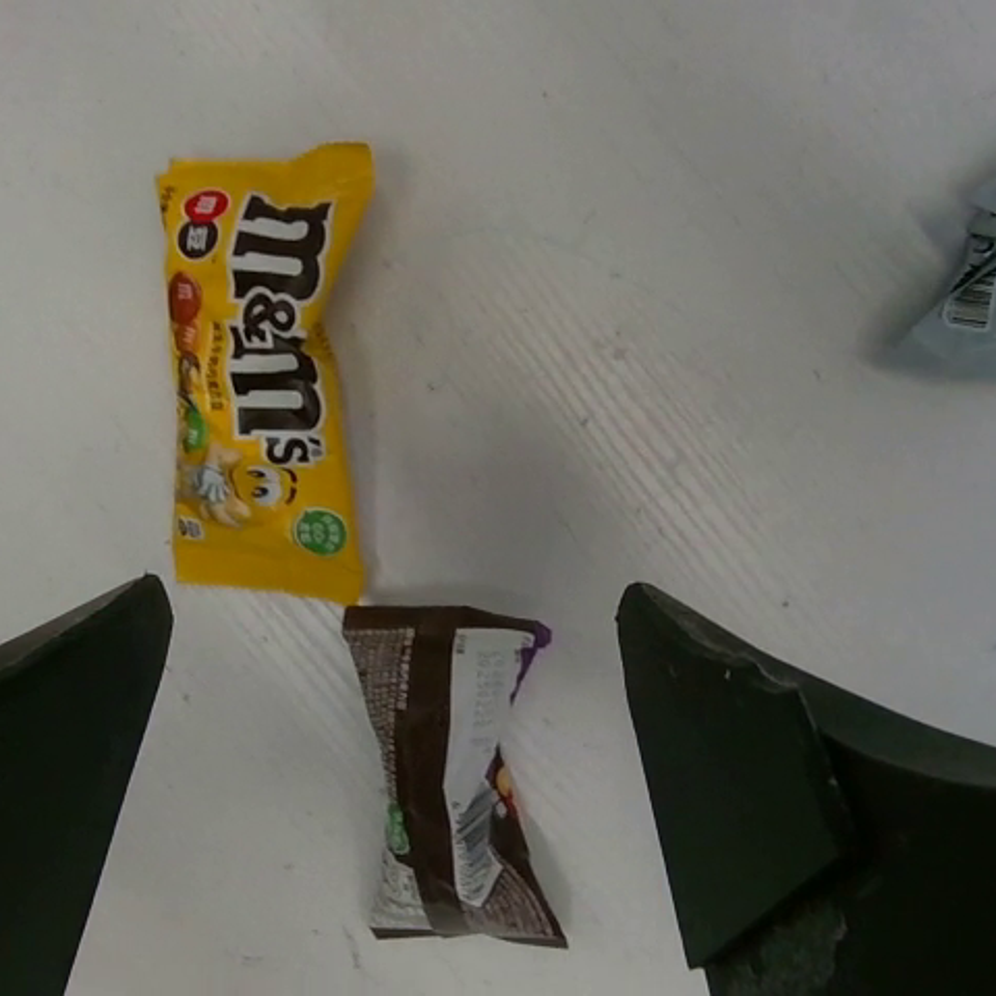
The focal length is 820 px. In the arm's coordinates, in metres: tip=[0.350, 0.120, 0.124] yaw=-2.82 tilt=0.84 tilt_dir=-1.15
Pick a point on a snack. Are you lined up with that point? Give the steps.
Snack: at (440, 673)
Spot straight below the gripper: (443, 547)
Error right in the image ≈ 0.002 m
Error up in the image ≈ -0.031 m
Image right, in the arm's axes = (cos(yaw), sin(yaw)) = (cos(-2.82), sin(-2.82)) = (-0.949, -0.316)
Image up, in the arm's axes = (-sin(yaw), cos(yaw)) = (0.316, -0.949)
Move = error right * image right + error up * image up = 0.002 * (-0.949, -0.316) + (-0.031) * (0.316, -0.949) = (-0.012, 0.029) m
New position = tip + move = (0.350, 0.120) + (-0.012, 0.029) = (0.338, 0.149) m
Distance to move = sqrt((-0.012)^2 + 0.029^2) = 0.031 m
Lined up (within 0.02 m)? 0.031 >= 0.02, so no
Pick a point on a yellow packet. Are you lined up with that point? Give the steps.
Yellow packet: at (262, 233)
Spot straight below the gripper: (443, 547)
Error right in the image ≈ -0.046 m
Error up in the image ≈ 0.088 m
Image right, in the arm's axes = (cos(yaw), sin(yaw)) = (cos(-2.82), sin(-2.82)) = (-0.949, -0.316)
Image up, in the arm's axes = (-sin(yaw), cos(yaw)) = (0.316, -0.949)
Move = error right * image right + error up * image up = -0.046 * (-0.949, -0.316) + 0.088 * (0.316, -0.949) = (0.071, -0.069) m
New position = tip + move = (0.350, 0.120) + (0.071, -0.069) = (0.421, 0.051) m
Distance to move = sqrt(0.071^2 + (-0.069)^2) = 0.099 m
Lined up (within 0.02 m)? 0.099 >= 0.02, so no
